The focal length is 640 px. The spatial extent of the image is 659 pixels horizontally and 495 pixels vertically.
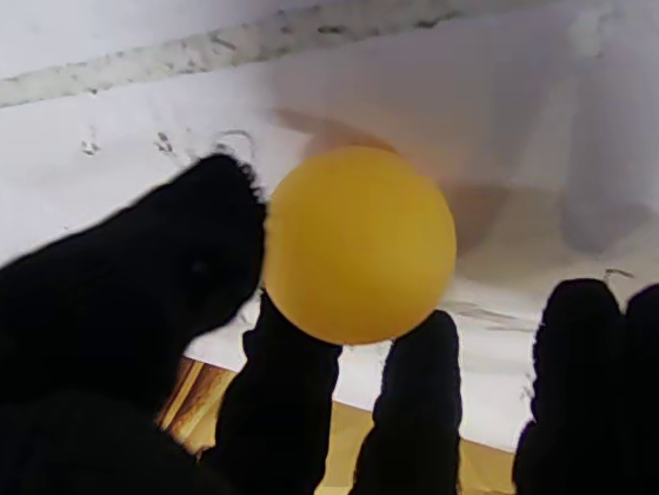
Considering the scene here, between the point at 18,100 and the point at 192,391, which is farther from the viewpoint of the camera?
the point at 192,391

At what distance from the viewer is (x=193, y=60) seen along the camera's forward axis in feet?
0.438

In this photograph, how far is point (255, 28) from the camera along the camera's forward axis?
0.119 metres

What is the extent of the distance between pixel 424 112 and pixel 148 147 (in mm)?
82

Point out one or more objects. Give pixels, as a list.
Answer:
- orange ping pong ball [360, 244]

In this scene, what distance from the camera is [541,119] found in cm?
11.6

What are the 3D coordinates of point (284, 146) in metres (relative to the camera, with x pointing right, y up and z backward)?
(-0.011, 0.024, -0.151)

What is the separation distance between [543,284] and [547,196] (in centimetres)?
4.0

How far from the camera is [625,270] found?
0.151 m

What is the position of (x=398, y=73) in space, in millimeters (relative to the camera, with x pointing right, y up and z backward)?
(13, 32, -118)

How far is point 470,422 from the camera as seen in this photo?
299mm

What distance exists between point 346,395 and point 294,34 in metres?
0.245

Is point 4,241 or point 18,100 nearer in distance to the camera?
point 18,100

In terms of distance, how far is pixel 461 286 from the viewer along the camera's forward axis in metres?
0.186

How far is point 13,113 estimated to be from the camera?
0.178 m

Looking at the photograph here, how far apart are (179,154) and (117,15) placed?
4.7 centimetres

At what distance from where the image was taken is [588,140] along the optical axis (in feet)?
0.385
